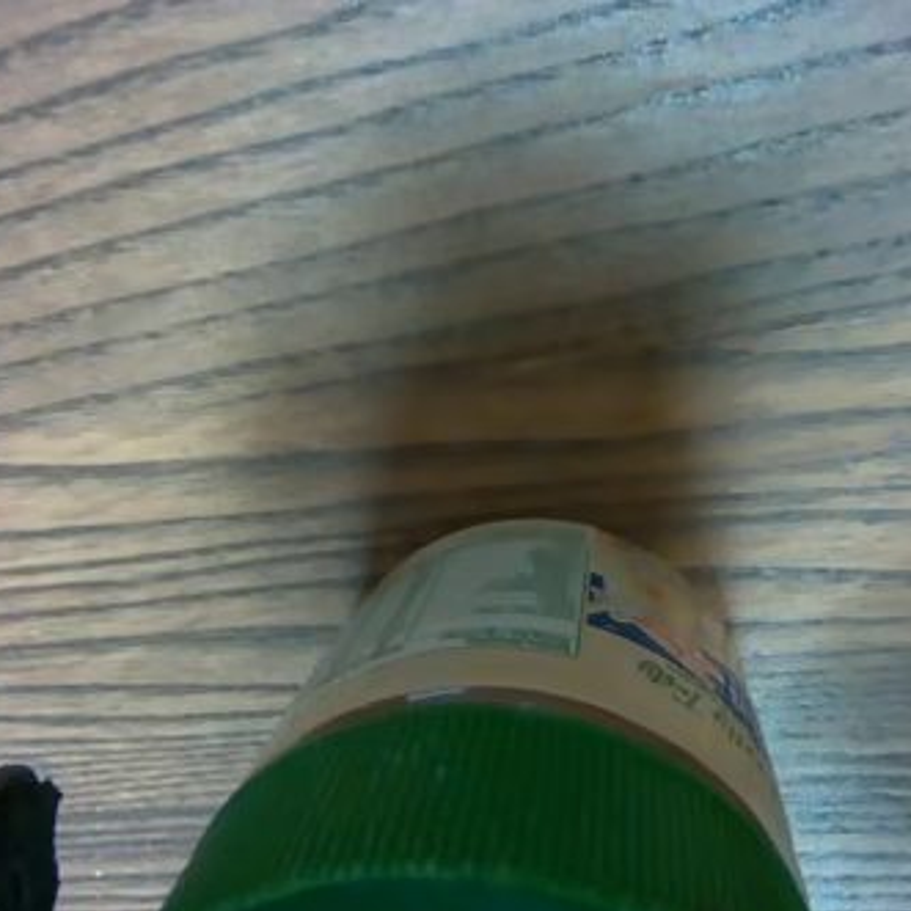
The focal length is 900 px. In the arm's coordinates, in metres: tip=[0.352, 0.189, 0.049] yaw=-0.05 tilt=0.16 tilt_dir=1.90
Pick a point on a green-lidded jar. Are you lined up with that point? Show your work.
Green-lidded jar: pixel (502, 824)
Where the gripper would land: (550, 610)
Gap right in the picture ~ -0.001 m
Gap up in the picture ~ 0.015 m (measured parallel to the ground, though from here the point appears below the landing spot)
Picture right, in the arm's axes = (cos(yaw), sin(yaw)) = (cos(-0.05), sin(-0.05)) = (0.999, -0.050)
Picture up, in the arm's axes = (-sin(yaw), cos(yaw)) = (0.050, 0.999)
Move = gap right * picture right + gap up * picture up = -0.001 * (0.999, -0.050) + 0.015 * (0.050, 0.999) = (0.000, 0.015) m
New position = tip + move = (0.352, 0.189) + (0.000, 0.015) = (0.352, 0.204) m
Length of the move = sqrt(0.000**2 + 0.015**2) = 0.015 m
Lined up (within 0.02 m)? 0.015 < 0.02, so yes
